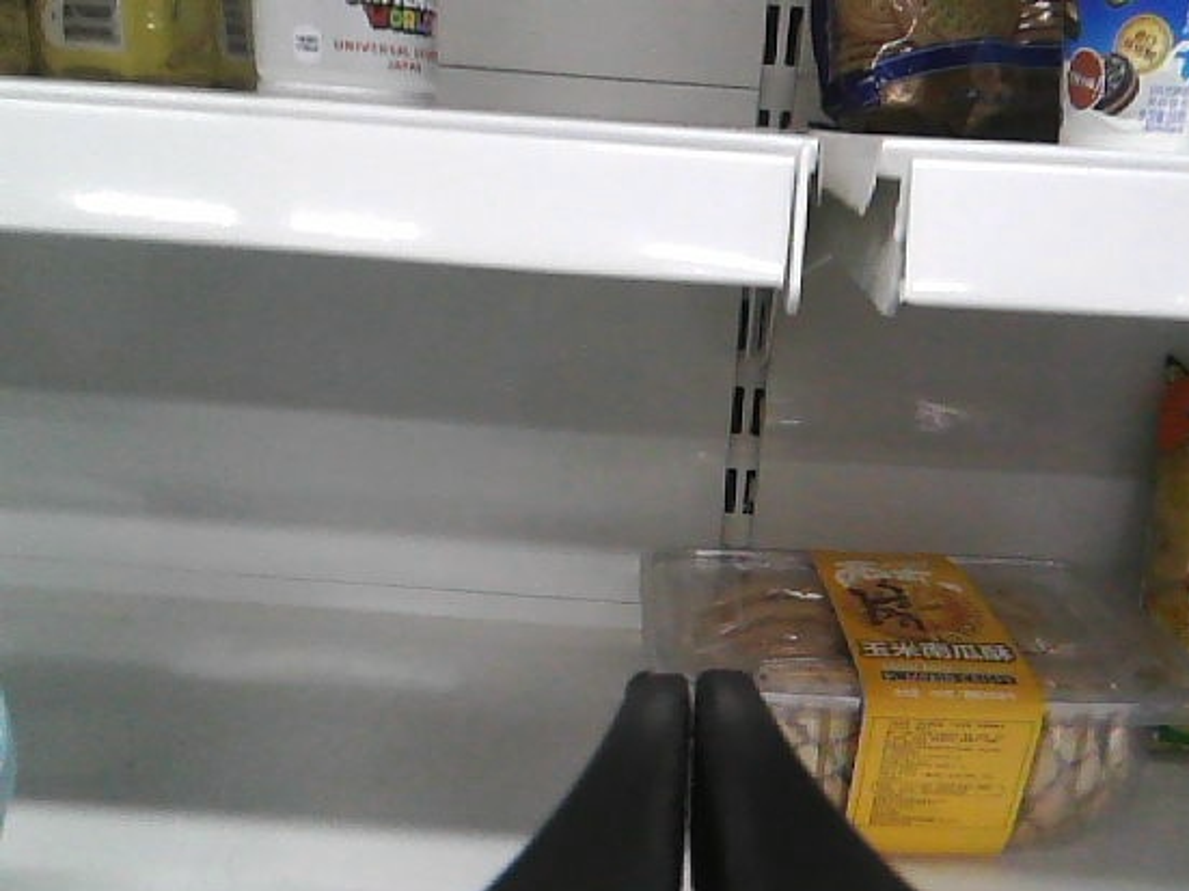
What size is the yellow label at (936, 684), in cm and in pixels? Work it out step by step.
True size ≈ 14.4 cm
Edges: (918, 555), (959, 850)
Size in pixels = √((959 - 918)² + (850 - 555)²) = 298 px
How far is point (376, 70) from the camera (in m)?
0.301
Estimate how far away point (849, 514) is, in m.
0.615
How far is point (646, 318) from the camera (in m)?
0.588
